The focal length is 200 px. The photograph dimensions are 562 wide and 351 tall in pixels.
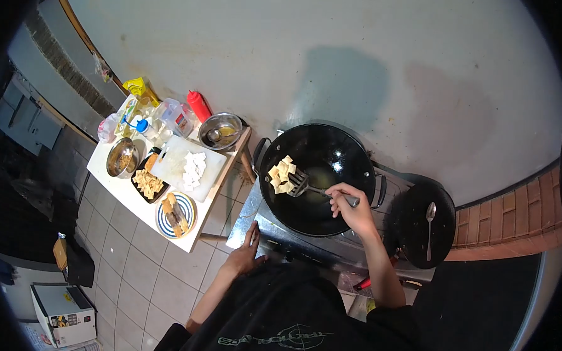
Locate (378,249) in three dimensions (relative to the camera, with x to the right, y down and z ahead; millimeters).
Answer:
(194, 147, 333)

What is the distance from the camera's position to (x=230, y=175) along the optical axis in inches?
60.23

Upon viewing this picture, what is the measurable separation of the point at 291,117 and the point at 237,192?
96.7 cm

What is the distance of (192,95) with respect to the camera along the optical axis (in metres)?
0.682

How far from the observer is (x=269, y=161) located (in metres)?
0.526

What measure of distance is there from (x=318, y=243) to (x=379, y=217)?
223 mm

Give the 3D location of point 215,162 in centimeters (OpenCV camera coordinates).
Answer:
(-23.8, -4.7, 67.9)

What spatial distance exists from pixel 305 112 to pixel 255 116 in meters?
0.234

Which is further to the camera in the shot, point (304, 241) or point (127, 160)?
point (127, 160)

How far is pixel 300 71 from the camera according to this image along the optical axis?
454 mm

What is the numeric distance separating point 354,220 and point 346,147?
26.8cm

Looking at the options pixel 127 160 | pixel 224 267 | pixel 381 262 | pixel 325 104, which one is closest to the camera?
pixel 381 262

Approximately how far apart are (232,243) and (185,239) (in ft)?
0.662

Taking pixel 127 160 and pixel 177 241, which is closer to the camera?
pixel 177 241

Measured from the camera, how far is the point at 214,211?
4.813 feet

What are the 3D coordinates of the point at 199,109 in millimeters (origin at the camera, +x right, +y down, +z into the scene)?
(-354, -287, 755)

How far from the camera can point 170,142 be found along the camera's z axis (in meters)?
0.718

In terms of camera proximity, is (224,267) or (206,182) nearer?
(224,267)

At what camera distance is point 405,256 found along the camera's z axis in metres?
0.483

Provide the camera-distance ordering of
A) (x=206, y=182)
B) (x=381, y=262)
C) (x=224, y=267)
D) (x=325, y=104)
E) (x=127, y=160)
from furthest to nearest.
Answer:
(x=127, y=160), (x=206, y=182), (x=325, y=104), (x=224, y=267), (x=381, y=262)

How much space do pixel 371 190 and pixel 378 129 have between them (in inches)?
7.40

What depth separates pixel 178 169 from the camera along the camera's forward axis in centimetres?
67.3

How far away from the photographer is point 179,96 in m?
0.806
